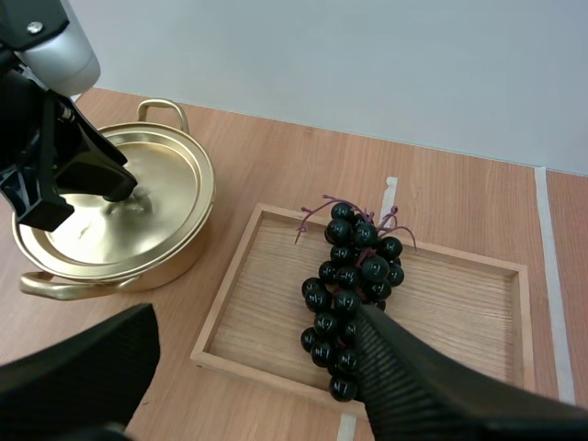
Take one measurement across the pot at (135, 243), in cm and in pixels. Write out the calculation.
Real size ~ 17.6 cm
Edges: (46, 297), (199, 144)
Size in pixels = sqrt((199 - 46)**2 + (297 - 144)**2) = 216 px
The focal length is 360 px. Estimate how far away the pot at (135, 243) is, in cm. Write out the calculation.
Depth = focal length * real size / size in pixels = 360 * 17.6 / 216 = 29.3 cm
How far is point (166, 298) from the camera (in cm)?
33.5
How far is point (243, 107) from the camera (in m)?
0.462
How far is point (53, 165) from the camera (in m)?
0.205
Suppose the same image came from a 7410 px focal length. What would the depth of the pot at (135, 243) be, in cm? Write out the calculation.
Depth = focal length * real size / size in pixels = 7410 * 17.6 / 216 = 603.8 cm
